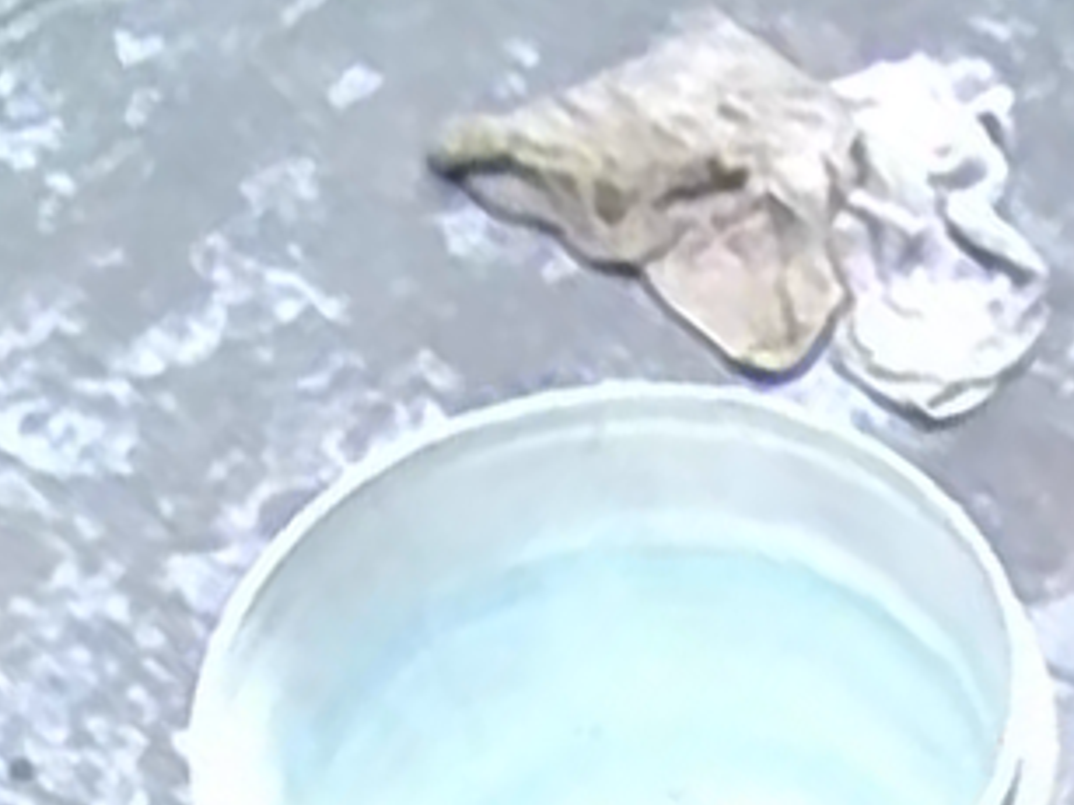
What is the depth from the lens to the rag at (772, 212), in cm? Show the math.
Edge pixels: (429, 144), (1048, 300)
Physical span across the view: about 34.0 cm
Span in the image = sqrt((1048 - 429)^2 + (300 - 144)^2) = 638 px
Focal length: about 2410 px
Distance from the camera = focal length * physical span / span in the image = 2410 * 34.0 / 638 = 128.4 cm
